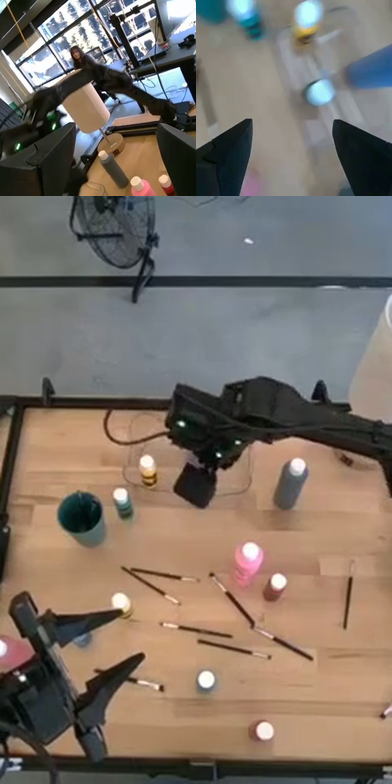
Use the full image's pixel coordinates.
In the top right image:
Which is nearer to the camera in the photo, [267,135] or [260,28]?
[260,28]

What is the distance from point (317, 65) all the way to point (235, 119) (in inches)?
6.94

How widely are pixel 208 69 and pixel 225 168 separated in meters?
0.29

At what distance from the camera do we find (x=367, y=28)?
0.32 metres

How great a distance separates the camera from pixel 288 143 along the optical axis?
316 mm

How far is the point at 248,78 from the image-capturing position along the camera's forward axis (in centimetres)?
31.3

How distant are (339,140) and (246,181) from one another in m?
0.27

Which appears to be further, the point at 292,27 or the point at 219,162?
the point at 292,27

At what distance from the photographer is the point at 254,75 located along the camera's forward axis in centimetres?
31.3

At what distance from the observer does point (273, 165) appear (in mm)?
316

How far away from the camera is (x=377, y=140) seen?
0.264ft

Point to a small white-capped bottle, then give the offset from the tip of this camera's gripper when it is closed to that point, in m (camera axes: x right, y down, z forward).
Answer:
[319,92], offset (0.030, -0.025, 0.103)

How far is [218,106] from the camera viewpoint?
0.31 m

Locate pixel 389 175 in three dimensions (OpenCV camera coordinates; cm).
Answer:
(3.3, 2.7, 6.4)

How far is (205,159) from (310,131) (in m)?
0.27

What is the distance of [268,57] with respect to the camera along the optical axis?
314 mm

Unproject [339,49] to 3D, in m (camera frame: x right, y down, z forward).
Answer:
(0.079, -0.085, 0.319)

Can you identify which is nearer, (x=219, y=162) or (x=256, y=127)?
(x=219, y=162)
